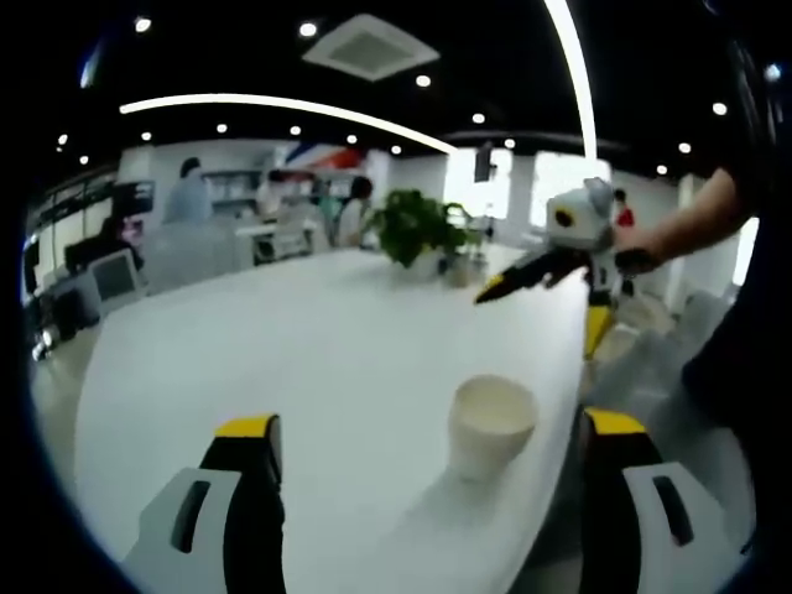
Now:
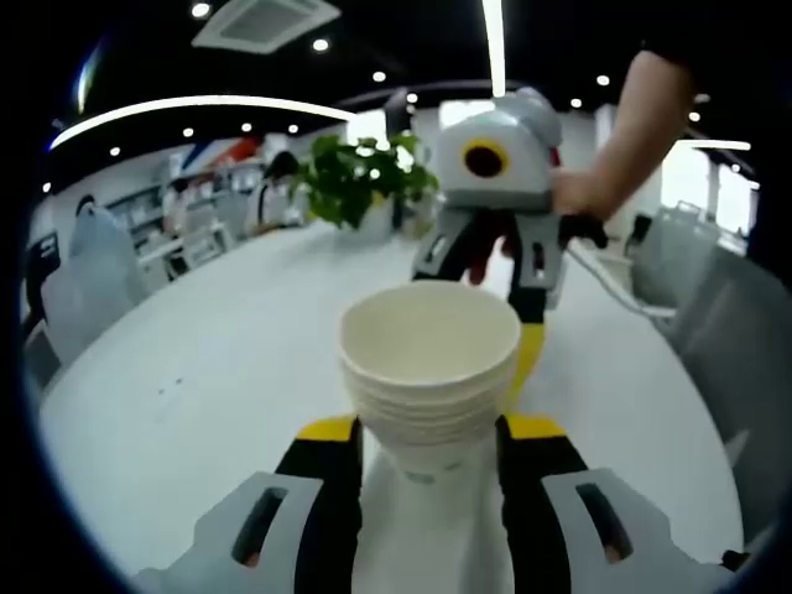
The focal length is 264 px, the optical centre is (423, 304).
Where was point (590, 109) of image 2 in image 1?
[675, 177]
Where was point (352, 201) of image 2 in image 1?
[405, 247]
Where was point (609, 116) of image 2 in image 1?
[691, 186]
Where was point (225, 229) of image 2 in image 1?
[318, 230]
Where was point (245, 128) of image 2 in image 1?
[350, 139]
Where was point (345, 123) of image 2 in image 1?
[446, 155]
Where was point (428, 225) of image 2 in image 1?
[464, 277]
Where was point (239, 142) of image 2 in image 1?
[342, 151]
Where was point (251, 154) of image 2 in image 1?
[353, 165]
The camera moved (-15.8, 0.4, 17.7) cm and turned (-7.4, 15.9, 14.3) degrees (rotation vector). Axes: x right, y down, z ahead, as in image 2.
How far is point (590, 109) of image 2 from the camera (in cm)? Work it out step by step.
In image 1: (675, 177)
Lens distortion: too large to triangulate
Estimated depth ≈ 333.9 cm
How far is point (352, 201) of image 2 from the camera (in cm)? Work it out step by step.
In image 1: (405, 247)
Lens distortion: too large to triangulate
Estimated depth ≈ 55.3 cm
